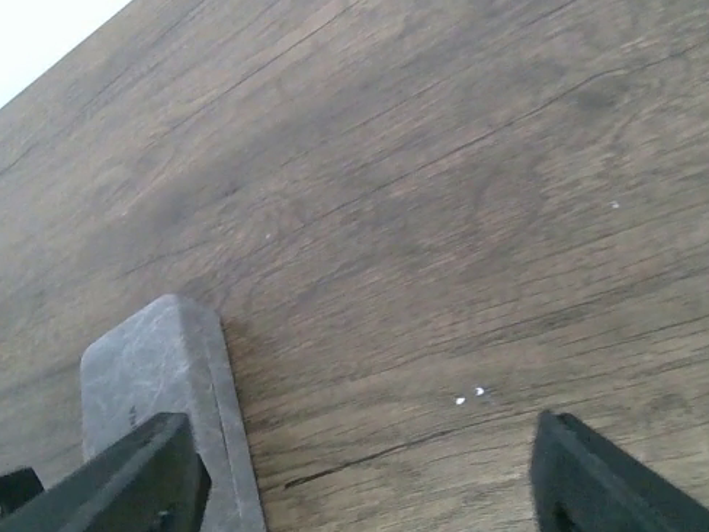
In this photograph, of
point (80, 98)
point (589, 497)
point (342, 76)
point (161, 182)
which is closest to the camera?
point (589, 497)

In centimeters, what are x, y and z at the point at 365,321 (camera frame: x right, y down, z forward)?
(0.5, 2.3, 23.9)

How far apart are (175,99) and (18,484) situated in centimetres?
24.5

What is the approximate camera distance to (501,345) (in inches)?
8.11

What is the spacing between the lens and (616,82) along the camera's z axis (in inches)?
8.44

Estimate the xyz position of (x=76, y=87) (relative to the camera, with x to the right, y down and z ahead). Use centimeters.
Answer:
(-22.8, -14.6, 45.7)

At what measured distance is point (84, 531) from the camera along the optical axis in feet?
0.209

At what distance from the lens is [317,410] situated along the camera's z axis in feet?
0.781

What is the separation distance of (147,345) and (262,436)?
0.065m

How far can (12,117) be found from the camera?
19.85 inches

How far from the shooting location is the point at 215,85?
0.353 meters

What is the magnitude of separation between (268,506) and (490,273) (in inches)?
5.14

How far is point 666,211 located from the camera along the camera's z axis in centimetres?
19.1

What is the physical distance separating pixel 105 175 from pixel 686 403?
0.362 m

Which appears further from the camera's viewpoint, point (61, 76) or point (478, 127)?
point (61, 76)

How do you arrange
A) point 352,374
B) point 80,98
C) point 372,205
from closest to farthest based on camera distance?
point 352,374 → point 372,205 → point 80,98

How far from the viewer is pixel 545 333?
7.84 inches

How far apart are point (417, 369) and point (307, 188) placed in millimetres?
111

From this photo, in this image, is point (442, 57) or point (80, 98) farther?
point (80, 98)

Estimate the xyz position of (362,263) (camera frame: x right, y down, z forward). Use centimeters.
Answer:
(0.4, -0.1, 25.0)

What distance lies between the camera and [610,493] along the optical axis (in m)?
0.072

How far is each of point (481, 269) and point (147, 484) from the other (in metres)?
0.161

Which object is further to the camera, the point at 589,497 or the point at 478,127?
the point at 478,127
